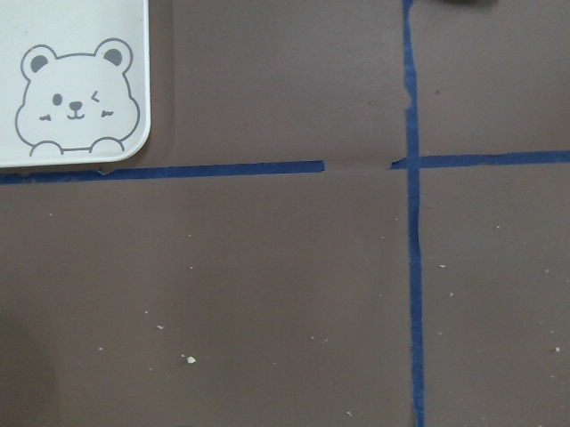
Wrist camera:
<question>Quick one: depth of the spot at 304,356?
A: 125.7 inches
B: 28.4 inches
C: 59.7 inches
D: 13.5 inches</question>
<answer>D</answer>
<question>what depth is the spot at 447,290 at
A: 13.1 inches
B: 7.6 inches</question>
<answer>A</answer>
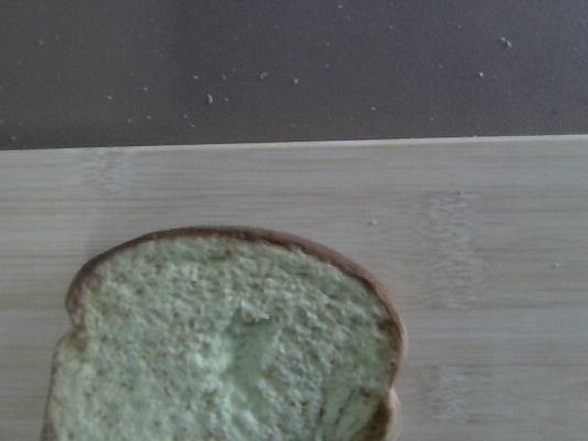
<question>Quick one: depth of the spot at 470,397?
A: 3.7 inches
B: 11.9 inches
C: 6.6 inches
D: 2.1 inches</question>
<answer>C</answer>
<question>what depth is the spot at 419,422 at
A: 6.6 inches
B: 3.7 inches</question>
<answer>A</answer>
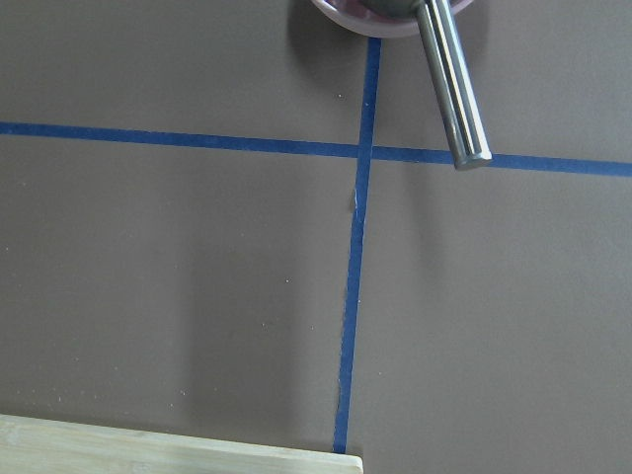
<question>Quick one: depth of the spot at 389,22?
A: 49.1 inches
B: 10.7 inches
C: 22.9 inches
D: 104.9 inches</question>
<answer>B</answer>
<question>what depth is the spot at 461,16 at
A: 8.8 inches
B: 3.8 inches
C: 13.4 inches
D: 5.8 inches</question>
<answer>C</answer>
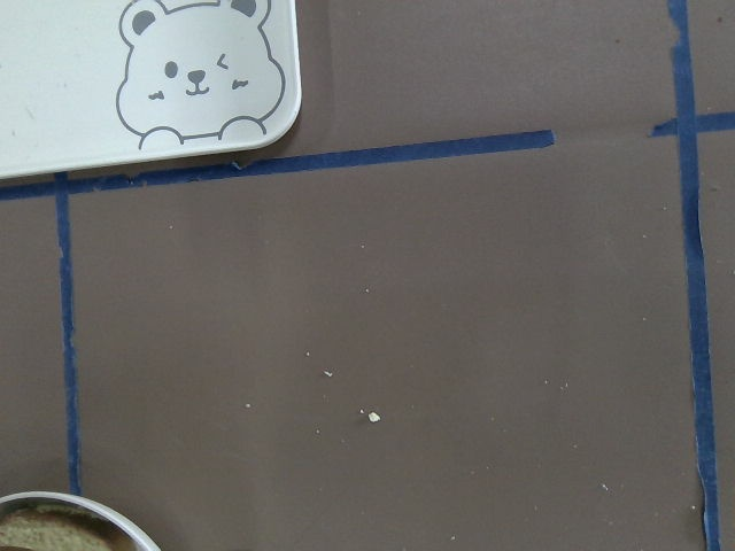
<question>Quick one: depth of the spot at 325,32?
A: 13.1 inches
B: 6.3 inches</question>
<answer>A</answer>
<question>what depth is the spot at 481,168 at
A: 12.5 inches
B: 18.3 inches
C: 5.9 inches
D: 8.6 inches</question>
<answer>A</answer>
